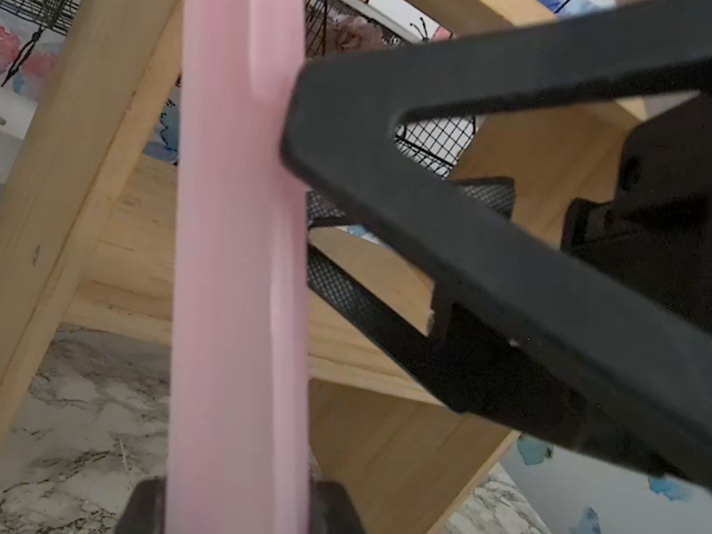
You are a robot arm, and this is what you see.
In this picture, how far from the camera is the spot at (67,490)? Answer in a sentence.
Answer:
From where the picture was taken, the spot at (67,490) is about 43.5 cm away.
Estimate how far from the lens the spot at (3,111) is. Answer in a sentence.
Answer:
Measured from the camera, the spot at (3,111) is 46.0 cm away.
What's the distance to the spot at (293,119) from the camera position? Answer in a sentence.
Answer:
Seen from the camera, the spot at (293,119) lies at a depth of 8.1 cm.
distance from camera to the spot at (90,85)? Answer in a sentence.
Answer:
The range from the camera to the spot at (90,85) is 27.5 cm.
